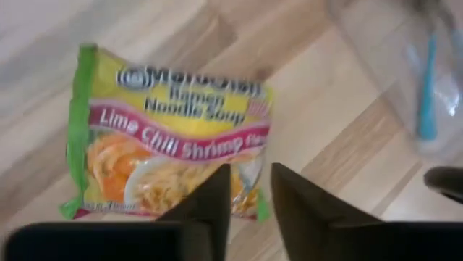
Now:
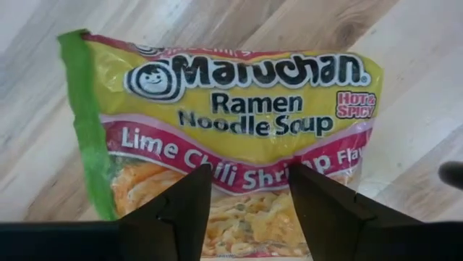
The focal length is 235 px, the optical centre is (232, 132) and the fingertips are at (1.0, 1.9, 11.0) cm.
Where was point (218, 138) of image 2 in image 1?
[168, 118]
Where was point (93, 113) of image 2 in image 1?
[86, 97]
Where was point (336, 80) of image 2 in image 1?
[247, 91]
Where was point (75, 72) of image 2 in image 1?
[84, 68]
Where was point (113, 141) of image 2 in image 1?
[95, 117]
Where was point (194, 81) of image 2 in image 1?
[159, 78]
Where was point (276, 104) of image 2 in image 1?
[208, 97]
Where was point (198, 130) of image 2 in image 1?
[156, 112]
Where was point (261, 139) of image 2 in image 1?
[196, 120]
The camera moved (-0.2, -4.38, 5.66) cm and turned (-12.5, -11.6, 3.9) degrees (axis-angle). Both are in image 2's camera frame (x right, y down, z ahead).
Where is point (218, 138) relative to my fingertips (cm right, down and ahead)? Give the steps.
Match in image 1: (168, 118)
Lens distortion: small
With the camera's turn undone = (168, 118) rotated by (12.5, 11.6, -3.9) degrees = (213, 69)
Shift in y = 69 - 138 = -69 px
Pixels from centre = 69 - 132 = -63 px
Depth = (focal length · move down - pixels from centre · move ahead) / shift = (235 · (-4.38) - (-63) · 5.66) / (-69) = (-1029.3 - (-356.58)) / (-69) = -672.72 / (-69) = 9.7 cm
Right of the camera = (x - centre x) · depth / focal length = (218 - 232) · 9.7 / 235 = -0.6 cm
Down from the camera = (y - centre y) · depth / focal length = (138 - 132) · 9.7 / 235 = 0.2 cm
From the fingertips = (right, down, depth) - fingertips = (-0.6, 0.2, 9.7) - (1.0, 1.9, 11.0) = (-1.6, -1.7, -1.3) cm
Between the fingers? no
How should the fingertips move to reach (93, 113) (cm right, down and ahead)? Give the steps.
Match in image 1: (86, 97)
Lens distortion: small
With the camera's turn undone = (86, 97) rotated by (12.5, 11.6, -3.9) degrees = (136, 56)
Shift in y = 56 - 113 = -57 px
Pixels from centre = 56 - 132 = -76 px
Depth = (focal length · move down - pixels from centre · move ahead) / shift = (235 · (-4.38) - (-76) · 5.66) / (-57) = (-1029.3 - (-430.16)) / (-57) = -599.14 / (-57) = 10.5 cm
Right of the camera = (x - centre x) · depth / focal length = (93 - 232) · 10.5 / 235 = -6.2 cm
Down from the camera = (y - centre y) · depth / focal length = (113 - 132) · 10.5 / 235 = -0.8 cm
From the fingertips = (right, down, depth) - fingertips = (-6.2, -0.8, 10.5) - (1.0, 1.9, 11.0) = (-7.2, -2.7, -0.5) cm
Between the fingers? no
